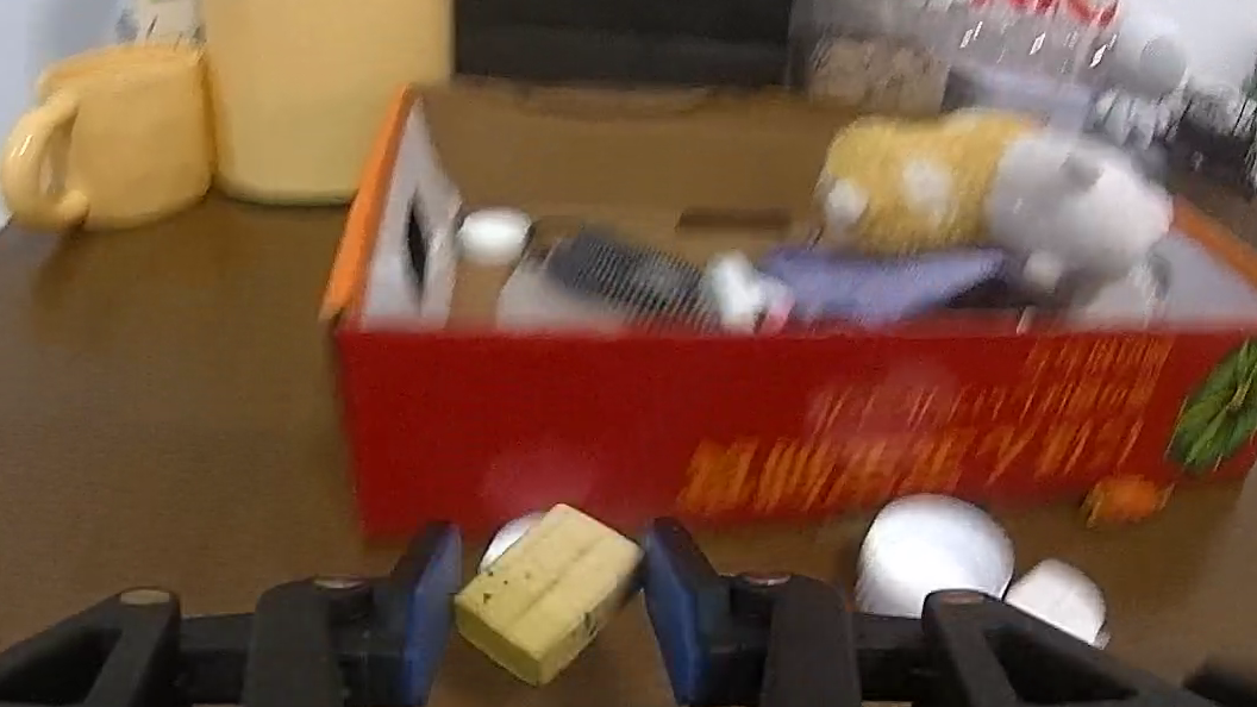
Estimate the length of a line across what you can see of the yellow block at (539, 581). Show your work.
Real size ≈ 2.0 cm
Endpoints: (507, 552), (596, 633)
Apparent size = √((596 - 507)² + (633 - 552)²) = 120 px
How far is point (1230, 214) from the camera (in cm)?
55.1
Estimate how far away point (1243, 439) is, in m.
0.251
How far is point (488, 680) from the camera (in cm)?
19.7
